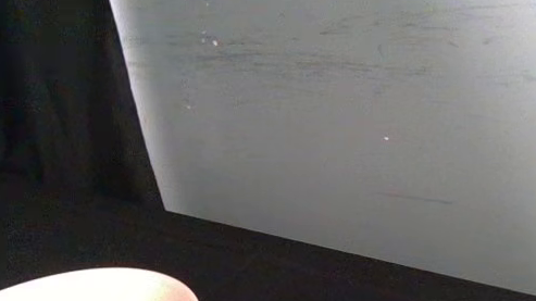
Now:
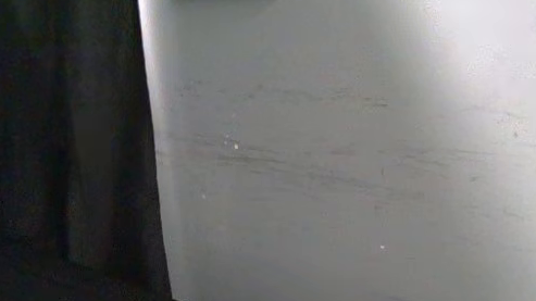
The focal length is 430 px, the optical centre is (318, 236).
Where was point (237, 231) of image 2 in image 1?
[228, 142]
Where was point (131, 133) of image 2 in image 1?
[94, 38]
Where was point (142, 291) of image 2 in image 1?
[121, 203]
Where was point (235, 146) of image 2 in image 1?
[214, 42]
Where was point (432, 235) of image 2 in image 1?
[441, 117]
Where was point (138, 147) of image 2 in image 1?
[106, 54]
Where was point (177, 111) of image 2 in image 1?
[145, 10]
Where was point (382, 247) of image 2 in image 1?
[385, 138]
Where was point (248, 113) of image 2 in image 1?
[222, 0]
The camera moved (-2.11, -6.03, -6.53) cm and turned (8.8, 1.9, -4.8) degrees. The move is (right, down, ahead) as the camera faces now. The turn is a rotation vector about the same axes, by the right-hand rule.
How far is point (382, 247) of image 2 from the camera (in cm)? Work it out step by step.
Same point in image 1: (385, 138)
Lens distortion: small
Without the rotation = (385, 138) rotated by (-8.8, -1.9, 4.8) degrees = (374, 211)
Shift in y = 211 - 247 = -36 px
Pixels from centre = 211 - 236 = -25 px
Depth = (focal length · move down - pixels from centre · move ahead) / shift = (430 · (-6.03) - (-25) · (-6.53)) / (-36) = (-2592.9 - 163.25) / (-36) = -2756.15 / (-36) = 76.6 cm
